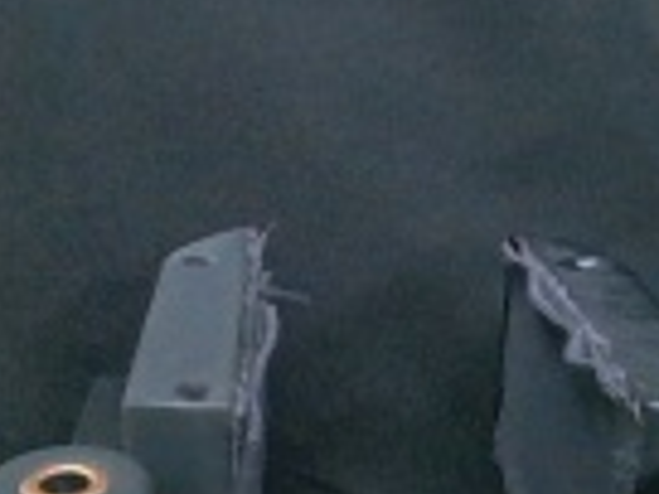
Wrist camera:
How far does the camera sit from the spot at x=225, y=254? Roughly is fine. -> Approx. 11 cm.
what depth is the spot at x=196, y=108 at
Roughly is fine. -> Approx. 16 cm.
Judging from the image, how far is the spot at x=617, y=55 from the spot at x=225, y=254? Roughly is fine. -> Approx. 9 cm.
Tell me how far into the scene the spot at x=617, y=55 sits, measured from the camera. Roughly is fine. -> Approx. 17 cm.
how about the spot at x=2, y=16, is it farther than 30 cm from the camera
Write 1 for yes and 0 for no. -> 0
